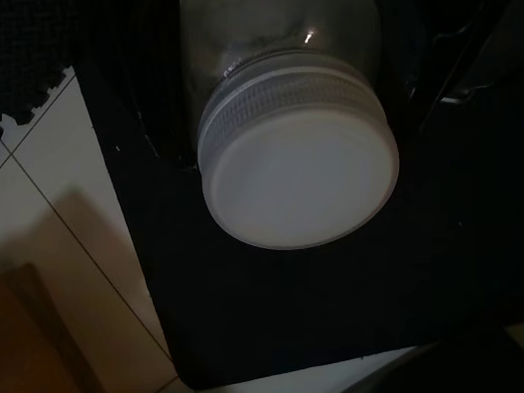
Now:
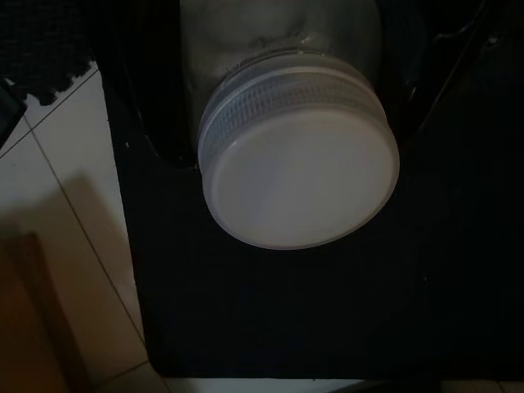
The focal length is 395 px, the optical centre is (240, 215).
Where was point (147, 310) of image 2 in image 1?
[167, 321]
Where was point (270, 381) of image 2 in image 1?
[315, 370]
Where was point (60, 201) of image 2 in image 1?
[53, 223]
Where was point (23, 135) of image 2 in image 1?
[3, 161]
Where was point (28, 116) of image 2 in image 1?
[5, 140]
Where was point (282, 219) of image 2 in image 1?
moved
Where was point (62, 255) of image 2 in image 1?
[64, 281]
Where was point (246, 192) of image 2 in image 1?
moved
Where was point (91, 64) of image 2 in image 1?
[66, 71]
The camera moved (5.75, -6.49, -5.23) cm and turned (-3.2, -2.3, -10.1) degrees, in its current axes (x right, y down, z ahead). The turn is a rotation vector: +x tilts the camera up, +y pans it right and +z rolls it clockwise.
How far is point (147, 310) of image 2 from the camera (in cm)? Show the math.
Same point in image 1: (167, 321)
Lens distortion: small
Without the rotation = (167, 321) rotated by (3.2, 2.3, 10.1) degrees = (169, 284)
Disparity in y = 284 - 310 = -26 px
Pixels from centre = 284 - 215 = 69 px
Depth = (focal length * move down - pixels from centre * move ahead) / disparity = (395 * (-6.49) - 69 * (-5.23)) / (-26) = (-2563.55 - (-360.87)) / (-26) = -2202.68 / (-26) = 84.7 cm
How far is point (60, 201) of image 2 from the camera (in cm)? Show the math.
Same point in image 1: (53, 223)
Lens distortion: small
Without the rotation = (53, 223) rotated by (3.2, 2.3, 10.1) degrees = (75, 170)
Disparity in y = 170 - 201 = -31 px
Pixels from centre = 170 - 215 = -45 px
Depth = (focal length * move down - pixels from centre * move ahead) / disparity = (395 * (-6.49) - (-45) * (-5.23)) / (-31) = (-2563.55 - 235.35) / (-31) = -2798.9 / (-31) = 90.3 cm
